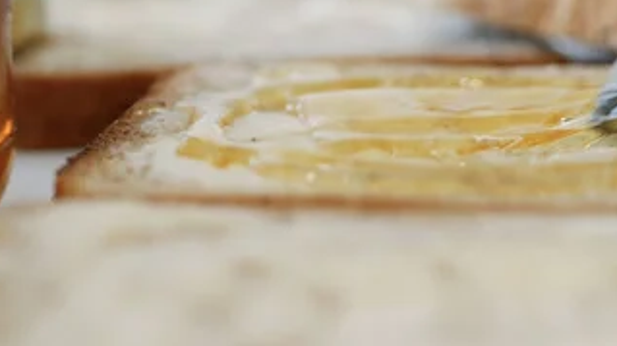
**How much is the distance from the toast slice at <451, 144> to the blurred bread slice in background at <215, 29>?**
Roughly 116 millimetres in a straight line.

